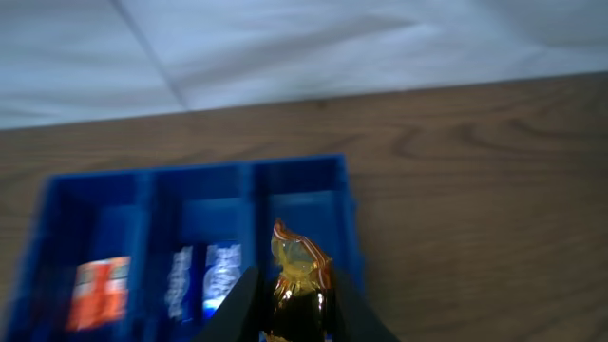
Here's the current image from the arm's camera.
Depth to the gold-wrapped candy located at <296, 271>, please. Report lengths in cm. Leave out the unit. 8.1
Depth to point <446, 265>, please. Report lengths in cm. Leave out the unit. 34.1
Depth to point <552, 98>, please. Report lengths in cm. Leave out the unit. 43.4
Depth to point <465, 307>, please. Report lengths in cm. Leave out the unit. 32.3
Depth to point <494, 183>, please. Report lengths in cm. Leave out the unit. 38.1
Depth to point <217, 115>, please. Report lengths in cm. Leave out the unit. 43.4
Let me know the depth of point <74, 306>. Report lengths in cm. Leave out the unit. 30.8
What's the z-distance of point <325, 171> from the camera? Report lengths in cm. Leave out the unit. 33.1
